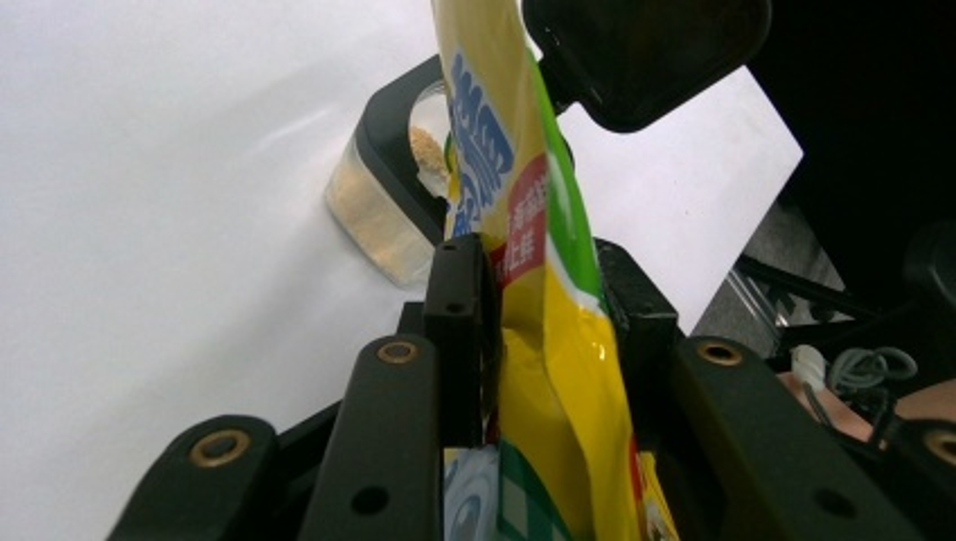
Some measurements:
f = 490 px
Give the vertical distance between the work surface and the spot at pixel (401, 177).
about 81 millimetres
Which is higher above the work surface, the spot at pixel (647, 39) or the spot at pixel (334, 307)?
the spot at pixel (647, 39)
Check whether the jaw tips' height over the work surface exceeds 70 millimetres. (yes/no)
yes
